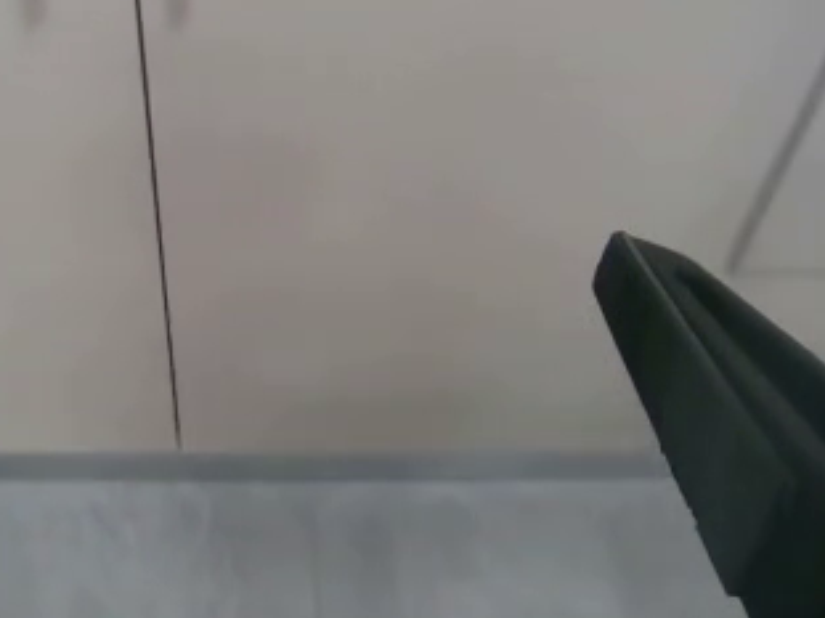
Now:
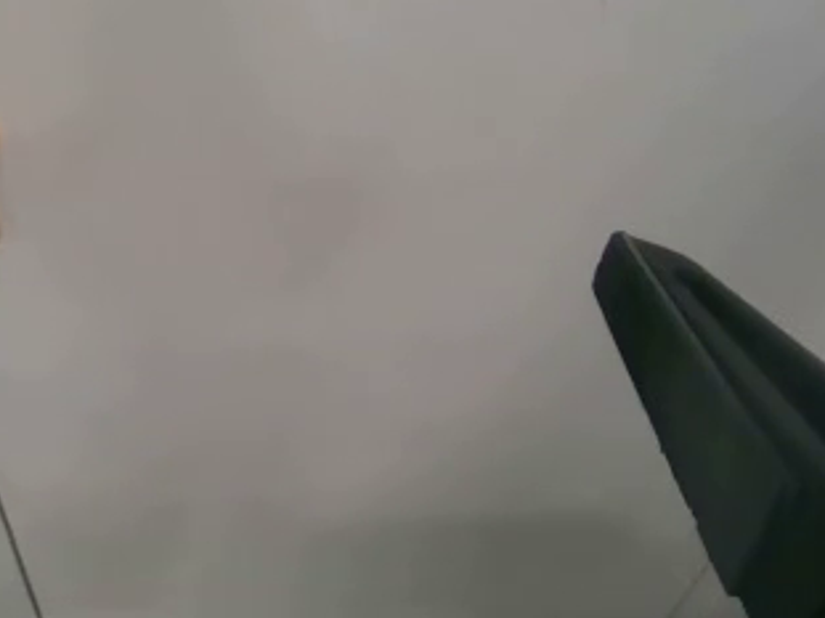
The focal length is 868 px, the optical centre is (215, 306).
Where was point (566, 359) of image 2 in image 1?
[582, 87]
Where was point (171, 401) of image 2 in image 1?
[301, 119]
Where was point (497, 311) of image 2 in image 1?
[535, 40]
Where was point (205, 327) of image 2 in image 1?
[334, 49]
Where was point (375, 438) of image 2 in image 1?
[443, 161]
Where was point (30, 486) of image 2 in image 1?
[187, 204]
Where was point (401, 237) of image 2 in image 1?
out of view
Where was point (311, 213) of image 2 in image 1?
out of view
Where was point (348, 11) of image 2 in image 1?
out of view
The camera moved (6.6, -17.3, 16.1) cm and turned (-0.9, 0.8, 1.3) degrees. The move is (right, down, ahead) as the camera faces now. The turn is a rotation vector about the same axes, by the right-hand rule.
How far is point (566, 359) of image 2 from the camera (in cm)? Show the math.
Match in image 1: (582, 87)
Lens distortion: small
With the camera's turn undone = (582, 87) rotated by (0.9, -0.8, -1.3) degrees = (564, 66)
Disparity in y = 66 - 359 = -293 px
Pixels from centre = 66 - 306 = -240 px
Depth = (focal length * move down - pixels from centre * move ahead) / disparity = (868 * (-17.3) - (-240) * 16.1) / (-293) = (-15016.4 - (-3864)) / (-293) = -11152.4 / (-293) = 38.1 cm
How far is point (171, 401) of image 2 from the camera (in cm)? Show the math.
Match in image 1: (301, 119)
Lens distortion: small
With the camera's turn undone = (301, 119) rotated by (0.9, -0.8, -1.3) degrees = (285, 103)
Disparity in y = 103 - 401 = -298 px
Pixels from centre = 103 - 306 = -203 px
Depth = (focal length * move down - pixels from centre * move ahead) / disparity = (868 * (-17.3) - (-203) * 16.1) / (-298) = (-15016.4 - (-3268.3)) / (-298) = -11748.1 / (-298) = 39.4 cm
